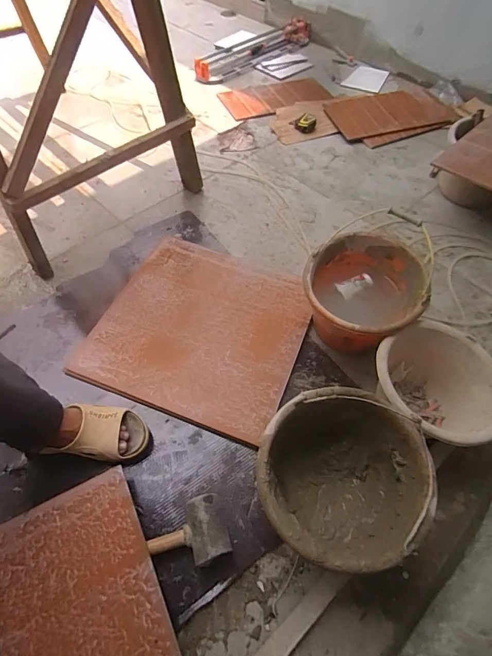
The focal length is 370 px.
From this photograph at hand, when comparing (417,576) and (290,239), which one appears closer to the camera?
(417,576)

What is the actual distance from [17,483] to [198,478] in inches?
14.15

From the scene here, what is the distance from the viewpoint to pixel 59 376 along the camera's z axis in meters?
0.88

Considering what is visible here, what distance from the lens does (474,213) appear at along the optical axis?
1.25 m

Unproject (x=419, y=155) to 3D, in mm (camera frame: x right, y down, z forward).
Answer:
(682, -680, 1454)

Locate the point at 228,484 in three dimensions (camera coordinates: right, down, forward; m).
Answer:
(-0.035, 0.318, 0.748)

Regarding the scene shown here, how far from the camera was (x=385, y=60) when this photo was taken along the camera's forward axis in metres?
1.85

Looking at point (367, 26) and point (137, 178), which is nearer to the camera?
point (137, 178)

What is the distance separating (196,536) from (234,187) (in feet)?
3.58

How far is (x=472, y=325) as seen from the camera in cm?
99.4

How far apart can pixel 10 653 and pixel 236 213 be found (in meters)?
1.14

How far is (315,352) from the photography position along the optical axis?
929mm

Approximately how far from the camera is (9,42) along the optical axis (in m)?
1.43

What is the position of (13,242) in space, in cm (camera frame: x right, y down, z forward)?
(-70.3, -25.7, 111.4)

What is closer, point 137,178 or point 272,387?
point 272,387

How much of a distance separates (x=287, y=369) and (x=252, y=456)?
0.21 m

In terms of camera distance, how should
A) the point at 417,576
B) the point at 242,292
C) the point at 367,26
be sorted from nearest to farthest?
the point at 417,576
the point at 242,292
the point at 367,26

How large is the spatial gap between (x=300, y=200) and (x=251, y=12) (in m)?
1.66

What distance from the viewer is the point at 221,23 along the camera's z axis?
7.301ft

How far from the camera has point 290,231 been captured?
1190 mm

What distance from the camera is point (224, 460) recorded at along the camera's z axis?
0.78 m

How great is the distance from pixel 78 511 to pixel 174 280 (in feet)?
1.95

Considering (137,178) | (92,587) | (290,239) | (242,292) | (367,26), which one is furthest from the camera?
(367,26)
